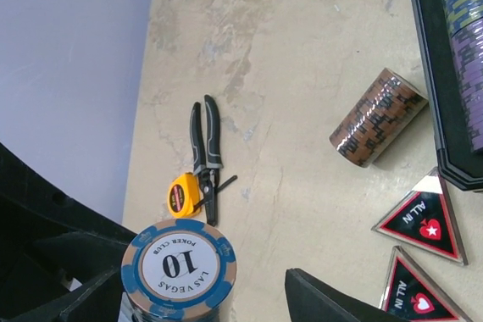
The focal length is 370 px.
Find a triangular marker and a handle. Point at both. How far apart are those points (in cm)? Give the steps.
Triangular marker: at (418, 223), depth: about 27.3 cm
Handle: at (213, 113), depth: about 48.4 cm
Gap across the image: about 19.3 cm
Depth gap = 48.4 - 27.3 = 21.1 cm
Distance = sqrt(gap across the image^2 + depth gap^2) = sqrt(19.3^2 + 21.1^2) = 28.6 cm
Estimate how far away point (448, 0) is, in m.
0.213
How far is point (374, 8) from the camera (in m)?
0.317
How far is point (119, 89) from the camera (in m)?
0.688
